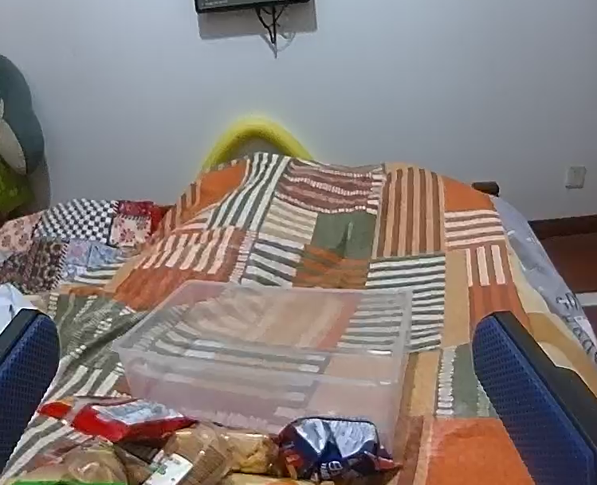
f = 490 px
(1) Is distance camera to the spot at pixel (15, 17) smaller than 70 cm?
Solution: No.
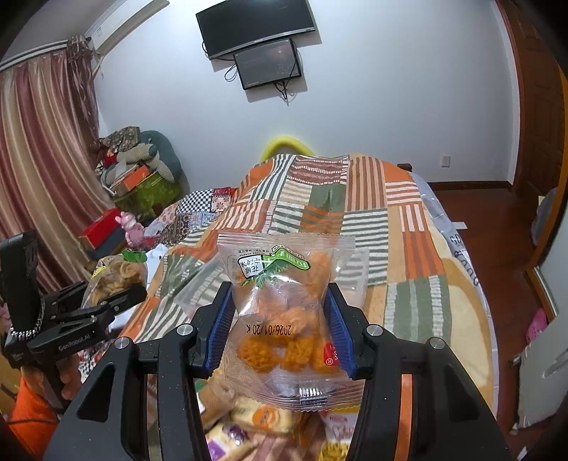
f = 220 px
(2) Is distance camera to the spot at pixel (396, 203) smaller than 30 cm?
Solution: No.
